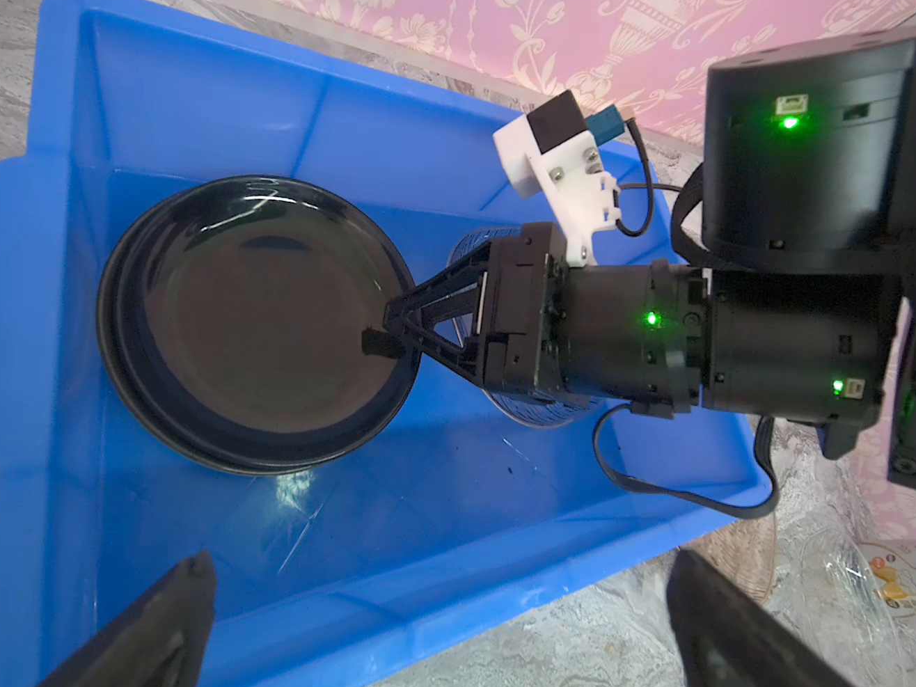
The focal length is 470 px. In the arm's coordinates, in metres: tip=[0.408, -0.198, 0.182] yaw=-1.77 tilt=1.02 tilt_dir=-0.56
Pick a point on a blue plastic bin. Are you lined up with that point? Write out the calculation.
Blue plastic bin: pixel (16, 346)
Going straight down, the gripper lands at: (261, 568)
Offset right in the image ≈ -0.094 m
Offset up in the image ≈ 0.055 m
Image right, in the arm's axes = (cos(yaw), sin(yaw)) = (cos(-1.77), sin(-1.77)) = (-0.198, -0.980)
Image up, in the arm's axes = (-sin(yaw), cos(yaw)) = (0.980, -0.198)
Move = offset right · image right + offset up · image up = -0.094 · (-0.198, -0.980) + 0.055 · (0.980, -0.198) = (0.073, 0.081) m
New position = tip + move = (0.408, -0.198) + (0.073, 0.081) = (0.481, -0.117) m
Distance to move = √(0.073² + 0.081²) = 0.109 m
Lined up (within 0.02 m)? 0.109 ≥ 0.02, so no
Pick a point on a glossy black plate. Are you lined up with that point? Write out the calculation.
Glossy black plate: pixel (249, 326)
Going straight down, the gripper lands at: (261, 568)
Offset right in the image ≈ -0.027 m
Offset up in the image ≈ 0.102 m
Image right, in the arm's axes = (cos(yaw), sin(yaw)) = (cos(-1.77), sin(-1.77)) = (-0.198, -0.980)
Image up, in the arm's axes = (-sin(yaw), cos(yaw)) = (0.980, -0.198)
Move = offset right · image right + offset up · image up = -0.027 · (-0.198, -0.980) + 0.102 · (0.980, -0.198) = (0.105, 0.006) m
New position = tip + move = (0.408, -0.198) + (0.105, 0.006) = (0.513, -0.192) m
Distance to move = √(0.105² + 0.006²) = 0.105 m
Lined up (within 0.02 m)? 0.105 ≥ 0.02, so no
